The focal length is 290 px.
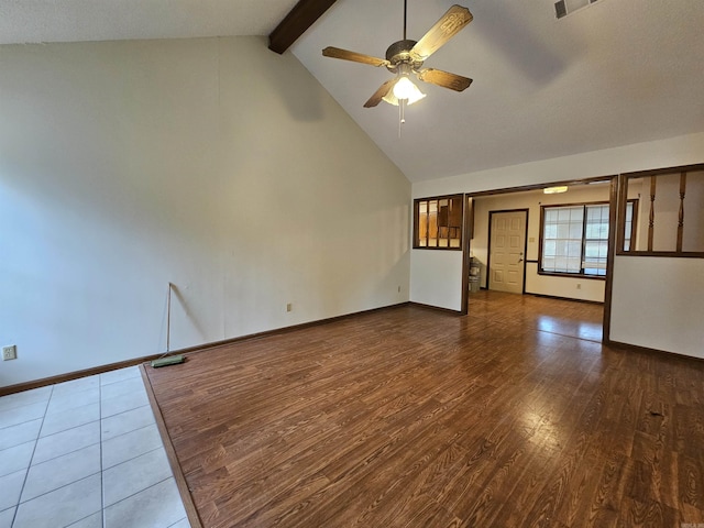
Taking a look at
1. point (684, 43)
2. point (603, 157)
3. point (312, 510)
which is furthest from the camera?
point (603, 157)

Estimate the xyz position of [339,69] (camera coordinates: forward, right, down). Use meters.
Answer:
(3.96, -0.17, -2.64)

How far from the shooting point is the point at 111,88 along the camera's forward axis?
285 centimetres

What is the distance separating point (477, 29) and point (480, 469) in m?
3.69

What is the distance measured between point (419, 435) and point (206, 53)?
4.41 meters

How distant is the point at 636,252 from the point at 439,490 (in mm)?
3800

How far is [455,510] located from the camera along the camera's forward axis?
57.0 inches

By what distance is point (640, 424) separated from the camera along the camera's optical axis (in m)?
2.13

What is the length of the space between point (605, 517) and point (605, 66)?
355 centimetres

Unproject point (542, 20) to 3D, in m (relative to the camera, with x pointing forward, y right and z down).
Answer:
(2.53, 1.66, -2.12)

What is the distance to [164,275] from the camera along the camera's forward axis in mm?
3252

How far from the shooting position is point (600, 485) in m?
1.59

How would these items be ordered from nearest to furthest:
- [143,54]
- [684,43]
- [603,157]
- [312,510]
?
[312,510], [684,43], [143,54], [603,157]

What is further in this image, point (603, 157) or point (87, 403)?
point (603, 157)

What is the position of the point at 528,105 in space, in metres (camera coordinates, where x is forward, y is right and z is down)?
(3.40, 2.06, -1.86)

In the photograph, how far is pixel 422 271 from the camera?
19.1 feet

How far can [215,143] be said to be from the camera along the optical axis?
3.48m

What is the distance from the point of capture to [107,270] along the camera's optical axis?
2.93m

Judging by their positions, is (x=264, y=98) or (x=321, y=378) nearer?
(x=321, y=378)

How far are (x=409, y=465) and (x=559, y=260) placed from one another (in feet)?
21.9

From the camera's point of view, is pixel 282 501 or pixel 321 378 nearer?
pixel 282 501

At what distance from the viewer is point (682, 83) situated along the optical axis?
2.68 meters

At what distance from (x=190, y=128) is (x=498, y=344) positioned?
4.55m
